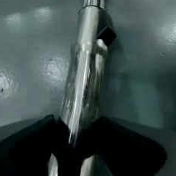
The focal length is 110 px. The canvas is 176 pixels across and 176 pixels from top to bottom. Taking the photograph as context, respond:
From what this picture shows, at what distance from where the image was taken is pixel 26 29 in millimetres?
139

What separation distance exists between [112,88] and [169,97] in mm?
88

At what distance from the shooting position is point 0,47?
0.415ft

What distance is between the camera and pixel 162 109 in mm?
143

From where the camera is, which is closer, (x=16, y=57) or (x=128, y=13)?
(x=16, y=57)

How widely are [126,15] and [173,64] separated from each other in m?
0.118

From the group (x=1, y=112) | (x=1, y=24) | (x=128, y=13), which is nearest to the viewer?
(x=1, y=112)

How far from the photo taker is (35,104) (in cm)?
11.8

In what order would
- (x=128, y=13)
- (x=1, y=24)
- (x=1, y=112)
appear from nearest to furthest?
(x=1, y=112)
(x=1, y=24)
(x=128, y=13)

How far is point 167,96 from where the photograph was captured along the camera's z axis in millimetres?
148

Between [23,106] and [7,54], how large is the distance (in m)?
0.074

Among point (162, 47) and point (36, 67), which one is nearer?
point (36, 67)

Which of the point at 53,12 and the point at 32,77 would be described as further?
the point at 53,12

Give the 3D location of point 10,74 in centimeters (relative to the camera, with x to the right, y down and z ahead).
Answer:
(-9.5, -1.3, 12.1)

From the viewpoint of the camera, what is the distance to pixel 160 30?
0.179 meters

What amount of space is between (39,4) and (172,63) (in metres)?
0.252

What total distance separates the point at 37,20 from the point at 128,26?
0.496ft

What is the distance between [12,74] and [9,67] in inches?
0.44

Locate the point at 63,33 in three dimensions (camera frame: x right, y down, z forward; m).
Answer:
(-0.034, -0.077, 0.146)

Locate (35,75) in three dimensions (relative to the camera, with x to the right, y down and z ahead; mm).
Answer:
(-62, -13, 126)

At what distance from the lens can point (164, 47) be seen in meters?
0.169

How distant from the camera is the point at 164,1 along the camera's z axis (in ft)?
0.714

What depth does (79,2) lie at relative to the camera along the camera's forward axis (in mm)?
168
